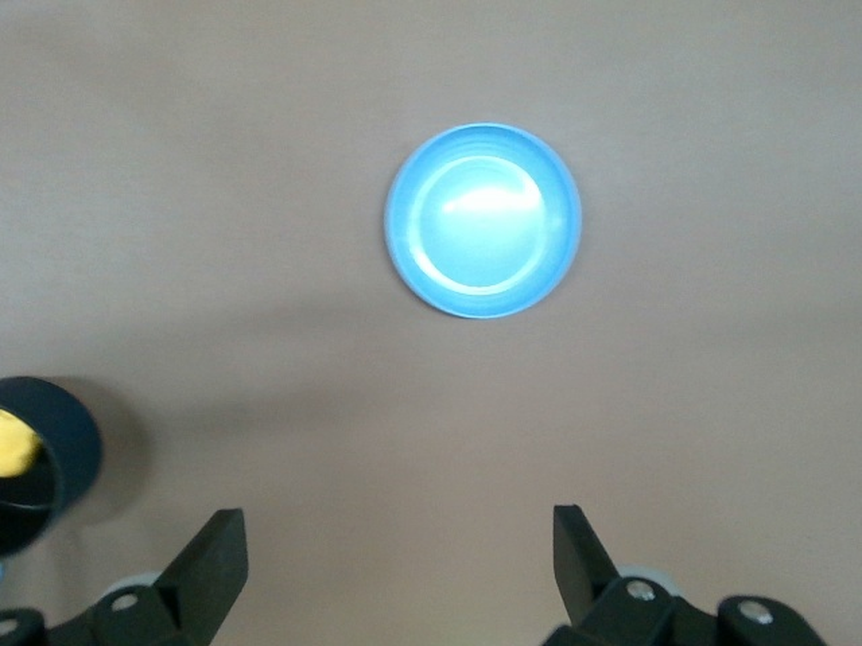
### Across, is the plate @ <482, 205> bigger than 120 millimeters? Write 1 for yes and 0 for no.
1

